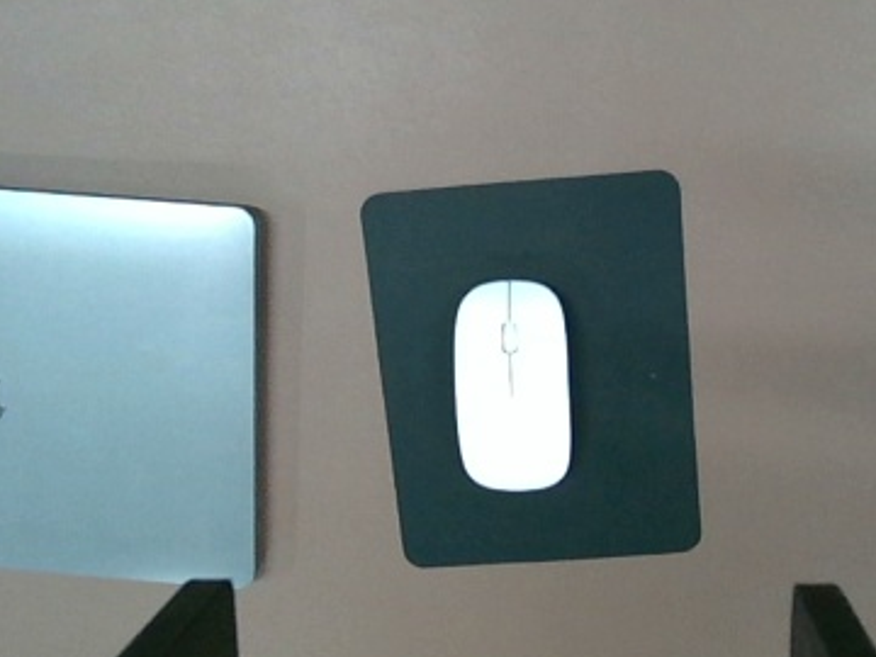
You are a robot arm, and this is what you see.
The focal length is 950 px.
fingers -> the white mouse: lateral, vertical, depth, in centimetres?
2.3 cm left, 0.0 cm up and 31.5 cm forward in the hand's frame.
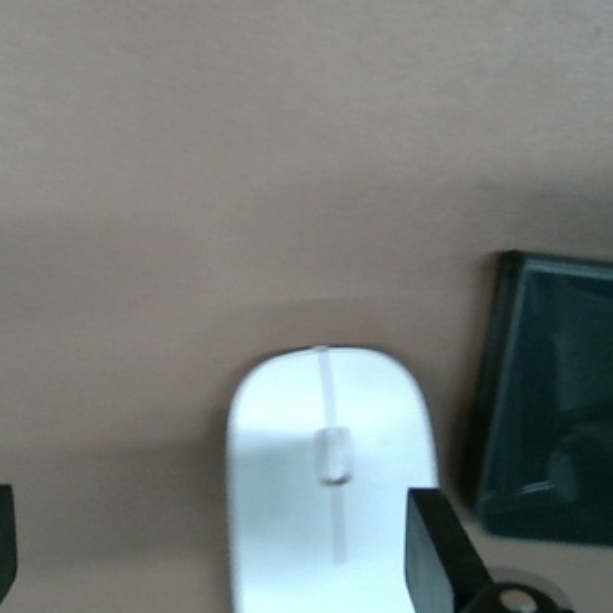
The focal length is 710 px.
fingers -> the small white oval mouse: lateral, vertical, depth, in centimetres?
3.0 cm right, 1.1 cm up and 2.6 cm forward in the hand's frame.
